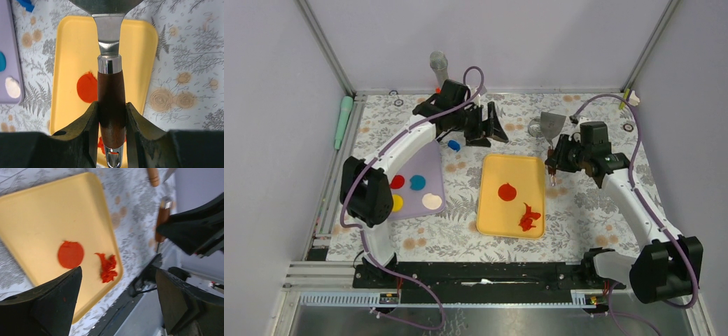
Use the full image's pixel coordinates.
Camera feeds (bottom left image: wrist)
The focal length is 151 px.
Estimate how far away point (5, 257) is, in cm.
24.5
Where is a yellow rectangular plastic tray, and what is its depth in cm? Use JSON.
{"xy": [35, 213], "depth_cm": 26.1}
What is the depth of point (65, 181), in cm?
28.4
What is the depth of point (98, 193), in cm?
34.8
